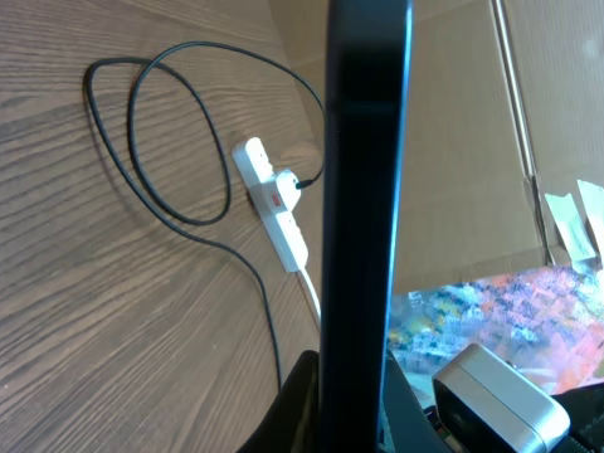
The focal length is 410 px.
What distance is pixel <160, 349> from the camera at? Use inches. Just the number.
14.1
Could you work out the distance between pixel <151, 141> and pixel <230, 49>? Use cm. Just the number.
29.7
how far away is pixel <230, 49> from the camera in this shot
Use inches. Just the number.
25.2
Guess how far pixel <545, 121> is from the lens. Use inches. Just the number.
31.9
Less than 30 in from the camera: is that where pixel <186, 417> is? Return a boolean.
True
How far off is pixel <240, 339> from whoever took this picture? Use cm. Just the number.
47.3
